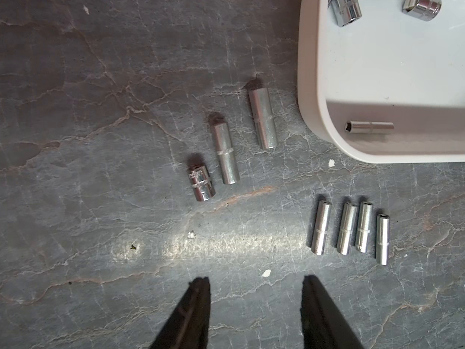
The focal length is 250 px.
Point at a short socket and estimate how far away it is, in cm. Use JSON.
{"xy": [201, 183], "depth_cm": 20.1}
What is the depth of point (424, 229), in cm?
27.8
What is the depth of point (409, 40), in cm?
24.6
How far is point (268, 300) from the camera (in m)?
0.240
